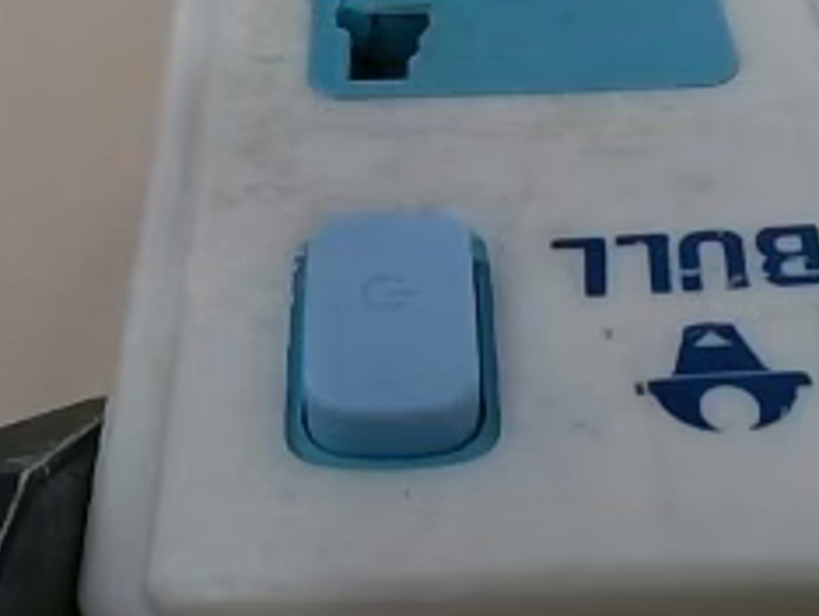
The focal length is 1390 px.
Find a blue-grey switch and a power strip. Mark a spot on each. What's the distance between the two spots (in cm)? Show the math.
Blue-grey switch: pixel (393, 320), depth: about 8.2 cm
Power strip: pixel (565, 453), depth: about 7.9 cm
Difference across the image: about 1.2 cm
Depth difference = 8.2 - 7.9 = 0.3 cm
Straight-line distance = sqrt(difference across the image^2 + depth difference^2) = sqrt(1.2^2 + 0.3^2) = 1.2 cm
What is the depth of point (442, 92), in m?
0.101
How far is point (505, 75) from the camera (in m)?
0.103
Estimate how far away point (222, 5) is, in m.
0.109
